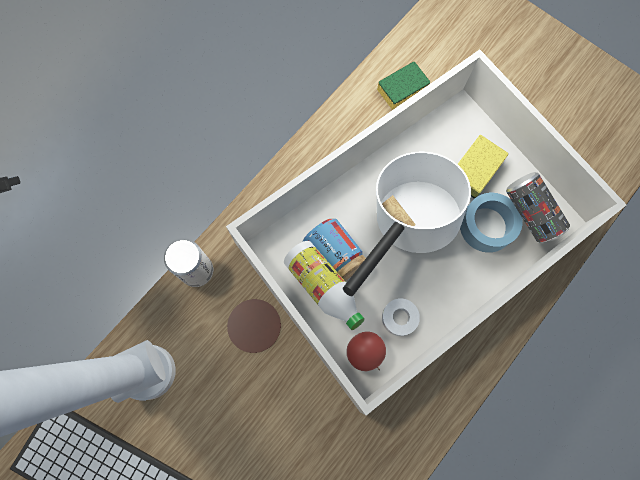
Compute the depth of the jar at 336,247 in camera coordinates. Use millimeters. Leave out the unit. 985
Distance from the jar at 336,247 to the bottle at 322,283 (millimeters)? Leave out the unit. 92
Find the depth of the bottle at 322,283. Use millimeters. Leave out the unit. 920
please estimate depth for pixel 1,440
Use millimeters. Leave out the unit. 1624
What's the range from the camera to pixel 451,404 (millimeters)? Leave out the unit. 999
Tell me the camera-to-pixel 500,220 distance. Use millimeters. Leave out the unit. 1089
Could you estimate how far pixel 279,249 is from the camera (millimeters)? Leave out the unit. 1069
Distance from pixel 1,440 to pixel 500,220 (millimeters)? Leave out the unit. 1561
